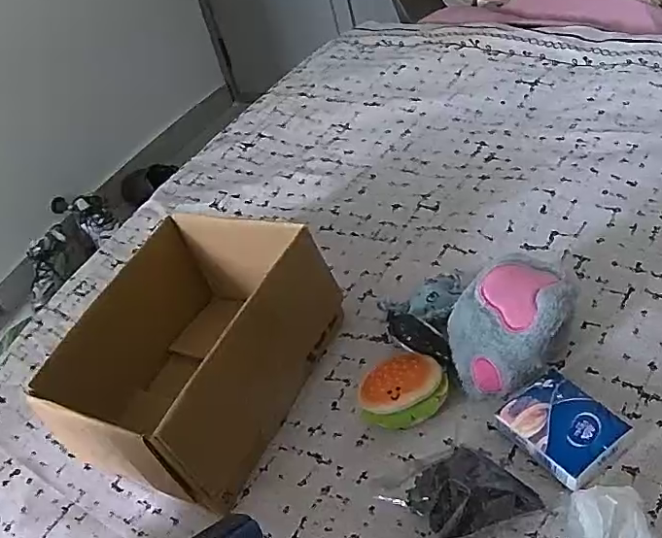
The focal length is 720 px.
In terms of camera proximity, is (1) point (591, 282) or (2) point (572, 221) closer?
(1) point (591, 282)

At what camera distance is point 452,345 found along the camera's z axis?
1.537ft

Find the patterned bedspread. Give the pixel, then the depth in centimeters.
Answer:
(571,144), 67.6 centimeters

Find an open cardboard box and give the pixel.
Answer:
[187,367]

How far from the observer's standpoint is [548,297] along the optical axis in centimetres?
43.7

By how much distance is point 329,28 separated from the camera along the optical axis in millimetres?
1787

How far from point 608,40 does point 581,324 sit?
19.54 inches

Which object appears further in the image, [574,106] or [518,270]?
[574,106]

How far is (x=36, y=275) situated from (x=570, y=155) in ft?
4.190

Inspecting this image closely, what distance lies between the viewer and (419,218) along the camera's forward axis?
651 mm

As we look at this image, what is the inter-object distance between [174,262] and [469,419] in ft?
0.966

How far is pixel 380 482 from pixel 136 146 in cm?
163.8

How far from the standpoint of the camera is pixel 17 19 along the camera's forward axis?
1.537 metres

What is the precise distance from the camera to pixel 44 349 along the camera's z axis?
0.679m

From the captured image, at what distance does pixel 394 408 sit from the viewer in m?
0.459

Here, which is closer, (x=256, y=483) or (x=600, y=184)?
(x=256, y=483)

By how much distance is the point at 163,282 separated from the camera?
2.007 feet

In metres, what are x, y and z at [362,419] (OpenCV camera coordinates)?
(0.020, 0.103, 0.496)

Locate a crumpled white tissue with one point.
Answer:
[607, 524]

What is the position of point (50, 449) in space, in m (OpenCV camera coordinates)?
(-0.251, 0.147, 0.588)
